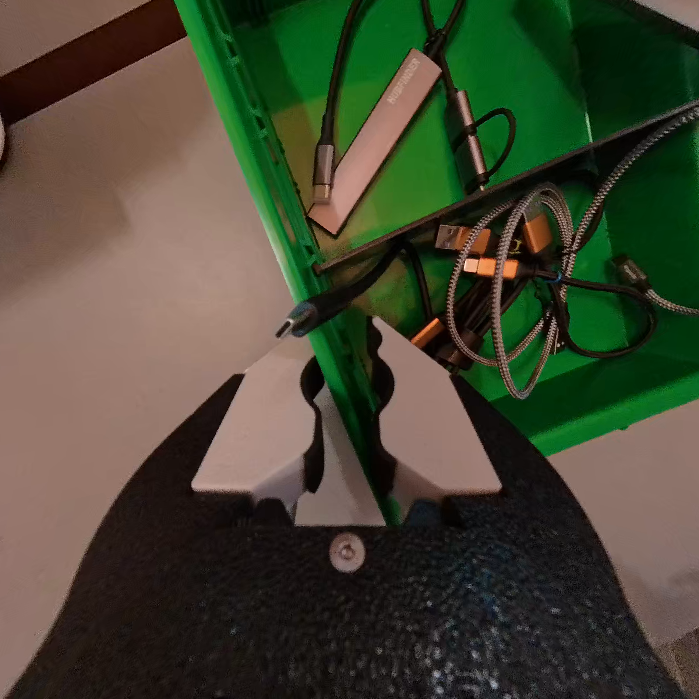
1. Please compare the green bin at <340, 397> and the flat grey hub at <378, 141> and say which is nearer to the camera.
The green bin.
2. How far does the spot at <52, 609> lie from the point of view of this shot, in centimeters? A rough figure will do. Spell it out.
Twenty-two centimetres.
3. Find the distance between the spot at <273, 112> and the camera. Use centimeters. A rough figure will do. Spell it out.
Seventeen centimetres.
4. Which has the lower depth value, the spot at <166, 93> or the spot at <243, 575>?
The spot at <243, 575>.
5. Checking: how far is the spot at <20, 552> from my camera right now, in centimeters? A rough figure will do. Spell it out.
Twenty-one centimetres.
6. which is nearer, the spot at <553, 608> or the spot at <64, 62>
The spot at <553, 608>.
